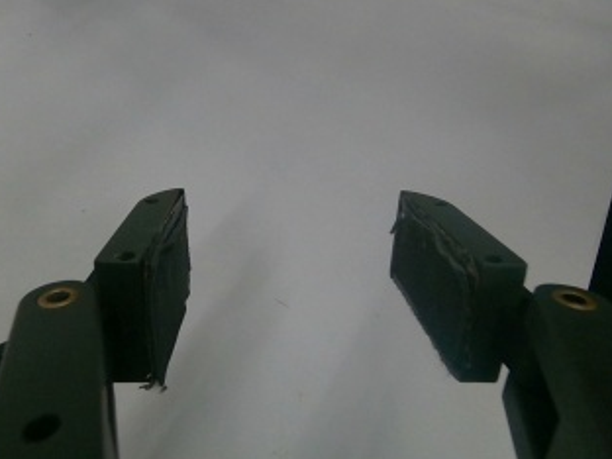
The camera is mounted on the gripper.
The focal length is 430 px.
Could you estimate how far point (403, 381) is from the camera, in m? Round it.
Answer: Approximately 0.16 m.
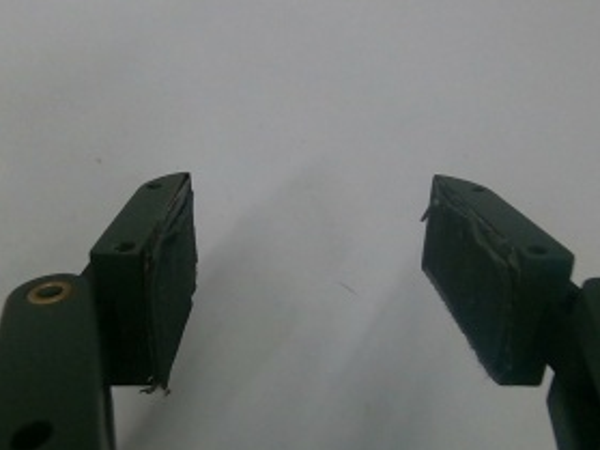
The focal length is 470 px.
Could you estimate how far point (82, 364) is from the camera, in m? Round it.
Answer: Approximately 0.06 m.
